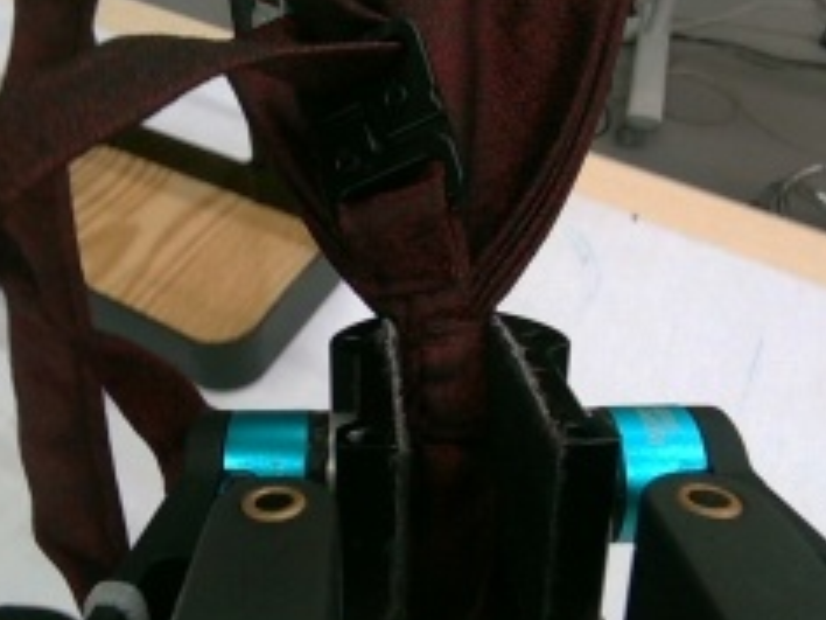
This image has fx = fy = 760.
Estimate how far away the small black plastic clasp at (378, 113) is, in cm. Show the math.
True size ≈ 1.5 cm
Edges: (322, 118), (444, 108)
Size in pixels = √((444 − 322)² + (118 − 108)²) = 122 px
Depth = focal length × true size / size in pixels = 760 × 1.5 / 122 = 9.3 cm
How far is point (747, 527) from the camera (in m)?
0.07
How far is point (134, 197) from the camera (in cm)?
35.7
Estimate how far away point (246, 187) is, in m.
0.35
